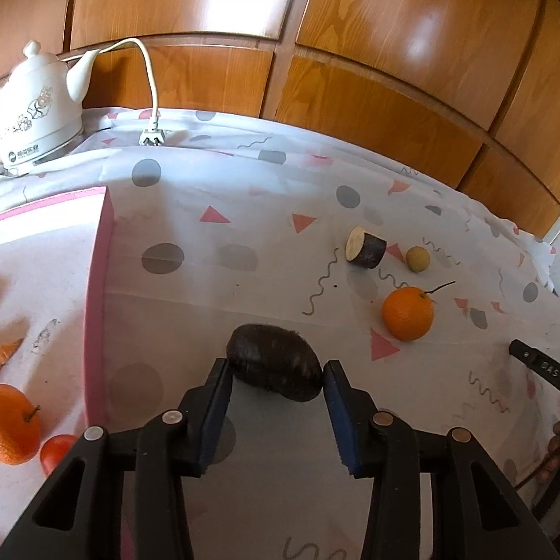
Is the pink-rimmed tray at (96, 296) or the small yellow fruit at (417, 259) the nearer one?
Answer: Going with the pink-rimmed tray.
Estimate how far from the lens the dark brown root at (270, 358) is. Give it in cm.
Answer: 11 cm or so.
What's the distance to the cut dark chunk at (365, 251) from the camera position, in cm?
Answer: The cut dark chunk at (365, 251) sits about 21 cm away.
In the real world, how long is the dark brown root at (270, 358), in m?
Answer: I'd put the dark brown root at (270, 358) at 0.05 m.
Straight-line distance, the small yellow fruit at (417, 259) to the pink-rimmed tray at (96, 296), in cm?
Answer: Somewhere around 26 cm.
